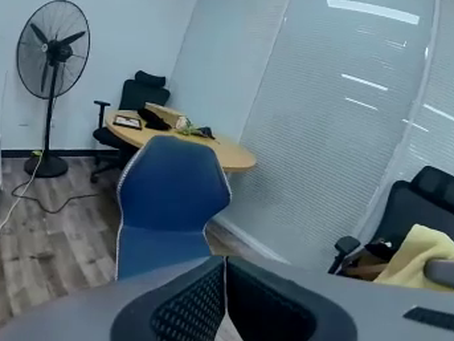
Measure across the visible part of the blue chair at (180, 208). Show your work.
Actual span ≈ 42.0 cm
Edge pixels: (119, 208), (223, 208)
Span in pixels = 223 - 119 = 104 px
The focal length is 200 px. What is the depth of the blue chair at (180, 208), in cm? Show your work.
Depth = focal length * actual span / span in pixels = 200 * 42.0 / 104 = 80.8 cm
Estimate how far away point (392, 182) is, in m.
0.99
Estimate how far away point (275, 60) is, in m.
1.40
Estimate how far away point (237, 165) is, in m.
1.00
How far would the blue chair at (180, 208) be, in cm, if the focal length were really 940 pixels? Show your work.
Depth = focal length * actual span / span in pixels = 940 * 42.0 / 104 = 379.6 cm
